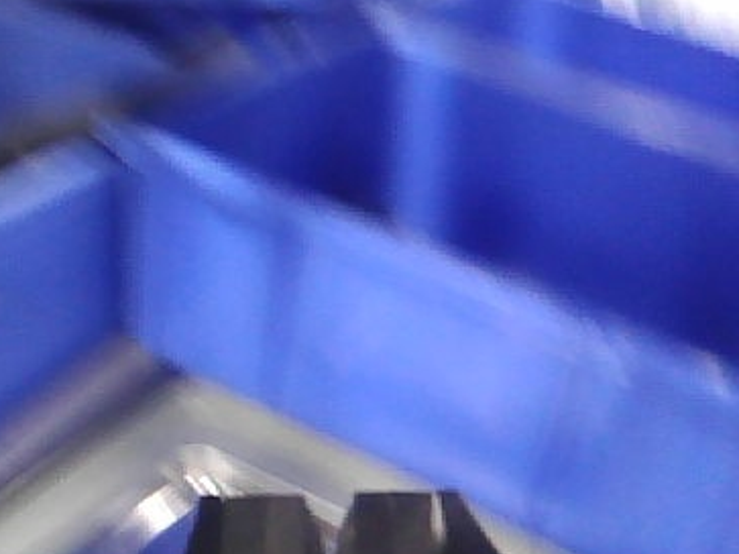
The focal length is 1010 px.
Query: The silver tray @ (72, 534) is how far from the camera in inches? Return JSON.
Result: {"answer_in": 24.8}
Query: Which would the camera see as farther away: the spot at (619, 536) or the spot at (623, 143)? Return JSON.
Result: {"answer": "spot at (623, 143)"}
Query: the depth at the spot at (212, 353) in inches? Return JSON.
Result: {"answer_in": 28.3}
Query: Which lies at a shorter distance from the camera: the spot at (467, 117) or the spot at (92, 365)? Return JSON.
Result: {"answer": "spot at (92, 365)"}
Query: What depth does the camera see the spot at (613, 229) at in inches? Return JSON.
Result: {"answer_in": 35.0}
Query: What distance is the spot at (104, 188) from the camera at in inches? Return JSON.
Result: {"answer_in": 26.4}
Query: How far is the spot at (104, 188) to the silver tray @ (72, 534) in inches? Return JSON.
Result: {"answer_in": 9.0}
